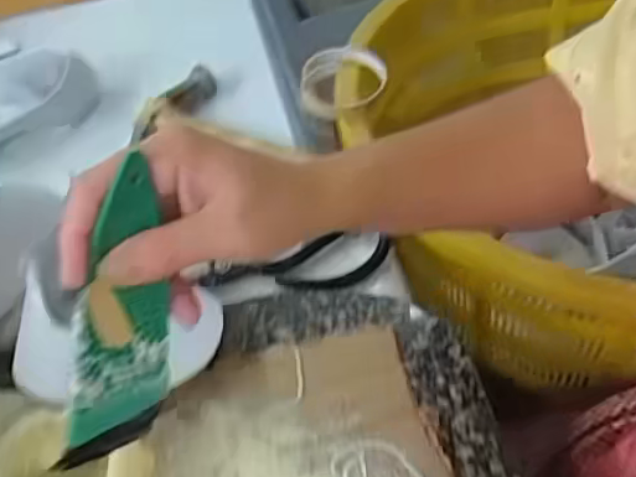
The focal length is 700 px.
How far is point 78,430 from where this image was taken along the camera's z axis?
0.281 metres

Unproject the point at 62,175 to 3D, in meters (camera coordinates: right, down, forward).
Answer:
(-0.231, -0.057, 0.613)

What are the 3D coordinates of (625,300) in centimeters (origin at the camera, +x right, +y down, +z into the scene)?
(19.3, 3.9, 46.0)

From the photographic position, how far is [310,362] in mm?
416

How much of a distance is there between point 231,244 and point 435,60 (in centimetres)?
57.5

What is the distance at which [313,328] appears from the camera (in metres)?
0.437

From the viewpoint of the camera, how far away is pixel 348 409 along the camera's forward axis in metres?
0.393

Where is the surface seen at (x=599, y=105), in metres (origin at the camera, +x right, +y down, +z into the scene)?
(0.129, -0.061, 0.334)

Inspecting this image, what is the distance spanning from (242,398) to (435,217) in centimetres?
15.1

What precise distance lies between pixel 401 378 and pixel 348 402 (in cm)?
3.4

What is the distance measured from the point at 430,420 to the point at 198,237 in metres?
0.194

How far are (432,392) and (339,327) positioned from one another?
0.225ft

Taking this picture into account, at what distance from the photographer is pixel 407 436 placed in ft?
1.248

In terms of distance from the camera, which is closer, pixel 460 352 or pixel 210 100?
pixel 460 352

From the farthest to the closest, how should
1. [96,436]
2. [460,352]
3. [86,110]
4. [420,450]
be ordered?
[86,110]
[460,352]
[420,450]
[96,436]

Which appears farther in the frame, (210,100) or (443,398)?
(210,100)

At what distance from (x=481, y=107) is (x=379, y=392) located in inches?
6.53

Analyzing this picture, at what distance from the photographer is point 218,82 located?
63.2 centimetres

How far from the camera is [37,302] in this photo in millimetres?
415

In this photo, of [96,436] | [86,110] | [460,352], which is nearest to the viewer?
[96,436]

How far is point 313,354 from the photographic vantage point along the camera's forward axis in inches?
16.52

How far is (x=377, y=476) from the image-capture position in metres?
0.365

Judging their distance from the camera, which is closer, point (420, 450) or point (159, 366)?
point (159, 366)
